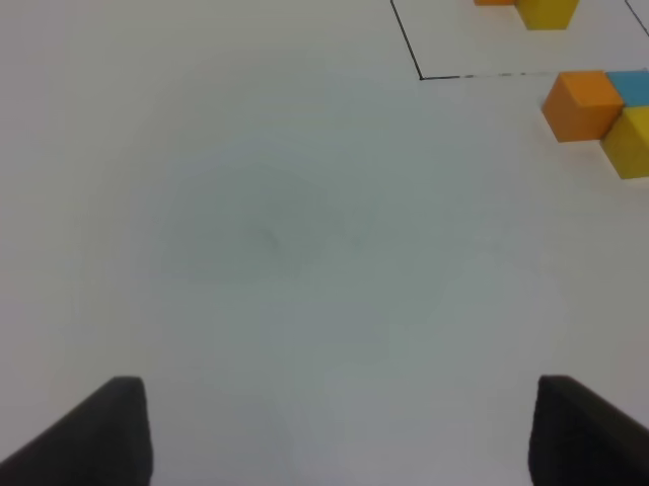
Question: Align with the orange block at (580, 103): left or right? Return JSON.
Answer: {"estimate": "right"}

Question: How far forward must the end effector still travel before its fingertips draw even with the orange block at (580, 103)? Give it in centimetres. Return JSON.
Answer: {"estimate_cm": 36.8}

